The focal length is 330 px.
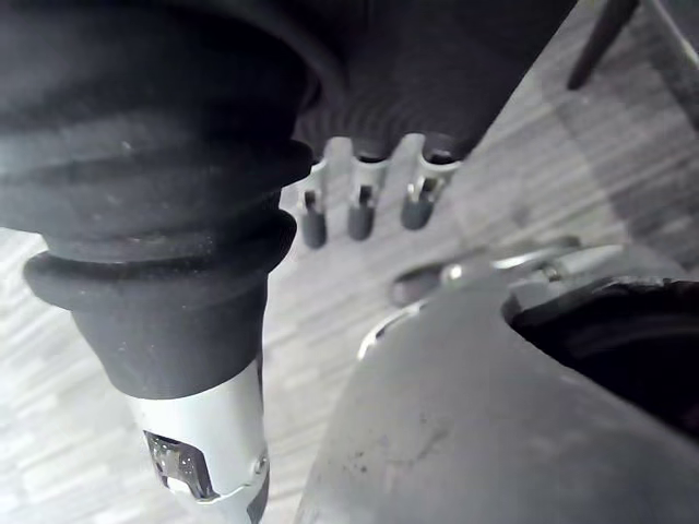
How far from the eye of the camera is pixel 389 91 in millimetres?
73

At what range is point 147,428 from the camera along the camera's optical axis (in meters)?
0.063

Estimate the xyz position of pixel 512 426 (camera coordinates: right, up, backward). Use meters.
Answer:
(0.047, -0.042, -0.091)

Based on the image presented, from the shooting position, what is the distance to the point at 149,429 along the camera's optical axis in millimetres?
63

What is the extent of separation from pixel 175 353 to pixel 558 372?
0.108 meters

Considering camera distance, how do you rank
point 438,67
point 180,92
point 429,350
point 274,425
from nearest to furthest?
point 180,92 < point 438,67 < point 429,350 < point 274,425

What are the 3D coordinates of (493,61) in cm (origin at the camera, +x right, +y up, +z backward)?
(3.2, 4.5, -6.9)

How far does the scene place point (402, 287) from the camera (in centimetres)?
54.3

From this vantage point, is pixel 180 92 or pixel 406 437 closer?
pixel 180 92

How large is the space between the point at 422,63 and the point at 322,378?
1.874ft

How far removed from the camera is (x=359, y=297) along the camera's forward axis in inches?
22.17

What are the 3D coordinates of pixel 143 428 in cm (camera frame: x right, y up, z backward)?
(-3.9, -3.0, -6.4)

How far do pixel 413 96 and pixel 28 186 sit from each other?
7.3cm

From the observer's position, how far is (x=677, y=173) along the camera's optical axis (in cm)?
43.6

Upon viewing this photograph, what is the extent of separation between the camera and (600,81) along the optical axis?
462mm

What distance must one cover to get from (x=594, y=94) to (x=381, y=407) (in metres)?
0.573

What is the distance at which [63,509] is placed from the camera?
2.539 ft

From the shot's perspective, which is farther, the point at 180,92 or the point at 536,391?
the point at 536,391

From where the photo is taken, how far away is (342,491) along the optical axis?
0.101 metres

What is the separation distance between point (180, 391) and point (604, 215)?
1.871 ft

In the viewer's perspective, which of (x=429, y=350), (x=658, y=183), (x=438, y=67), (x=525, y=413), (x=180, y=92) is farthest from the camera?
(x=658, y=183)
